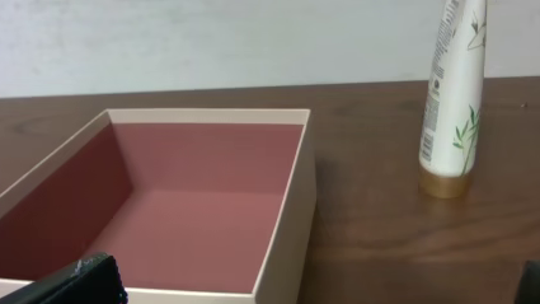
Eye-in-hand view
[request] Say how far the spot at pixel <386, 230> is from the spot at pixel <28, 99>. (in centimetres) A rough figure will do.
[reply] approximately 60 centimetres
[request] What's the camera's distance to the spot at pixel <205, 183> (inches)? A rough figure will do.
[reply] approximately 16 inches
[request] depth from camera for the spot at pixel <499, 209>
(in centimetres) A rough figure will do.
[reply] approximately 34 centimetres
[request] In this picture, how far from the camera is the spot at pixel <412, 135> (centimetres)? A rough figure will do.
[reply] approximately 46 centimetres
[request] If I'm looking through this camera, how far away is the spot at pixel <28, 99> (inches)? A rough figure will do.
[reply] approximately 27 inches
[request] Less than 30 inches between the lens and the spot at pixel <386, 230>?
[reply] yes
